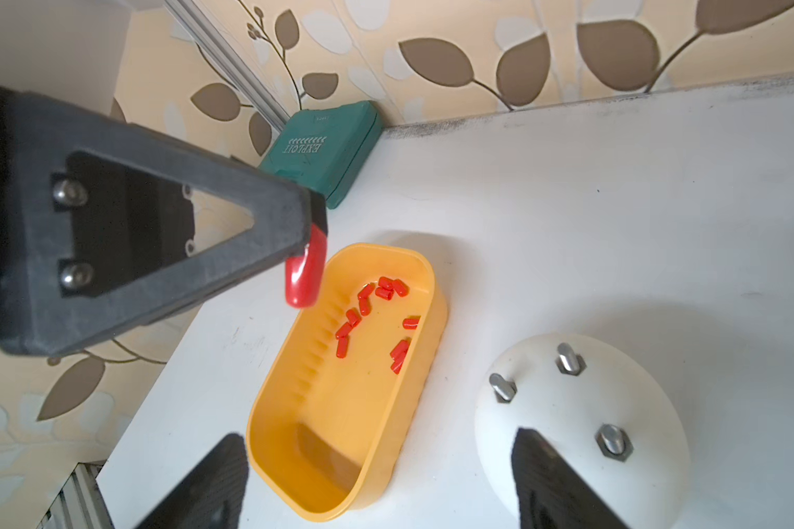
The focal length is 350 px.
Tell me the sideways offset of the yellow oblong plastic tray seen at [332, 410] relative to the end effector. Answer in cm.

5.0 centimetres left

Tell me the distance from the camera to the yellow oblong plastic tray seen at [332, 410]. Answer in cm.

roughly 40.5 centimetres

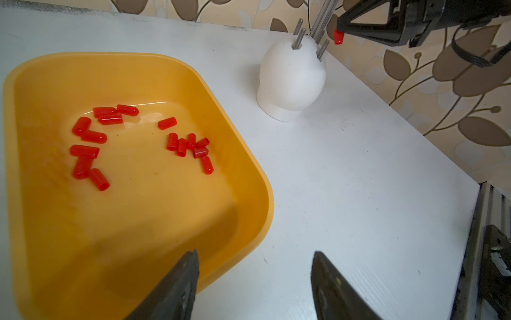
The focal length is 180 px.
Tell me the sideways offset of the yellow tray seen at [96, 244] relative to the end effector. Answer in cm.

13.8 centimetres left

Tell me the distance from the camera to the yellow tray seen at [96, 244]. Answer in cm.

roughly 15.5 centimetres

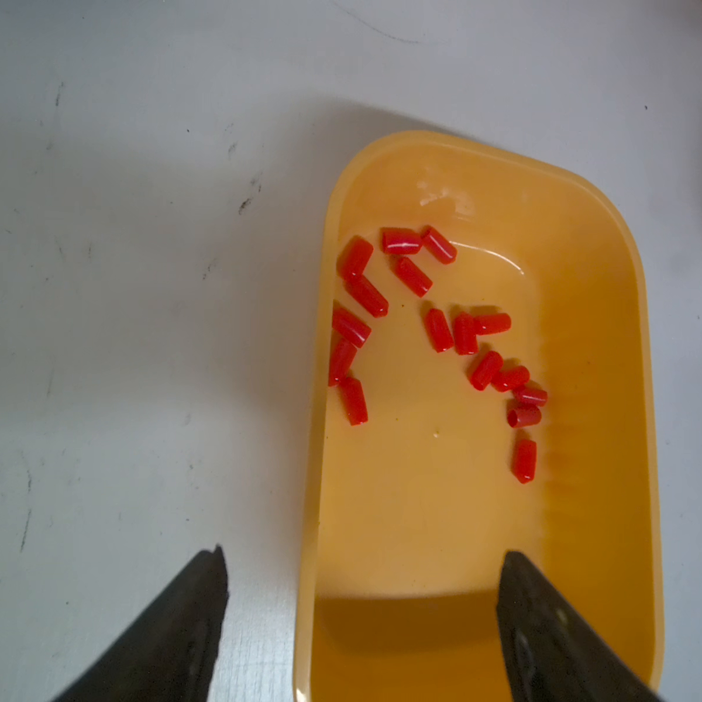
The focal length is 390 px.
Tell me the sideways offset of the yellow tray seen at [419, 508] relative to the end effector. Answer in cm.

3.2 centimetres right

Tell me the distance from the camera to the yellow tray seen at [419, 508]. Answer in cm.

roughly 21.4 centimetres

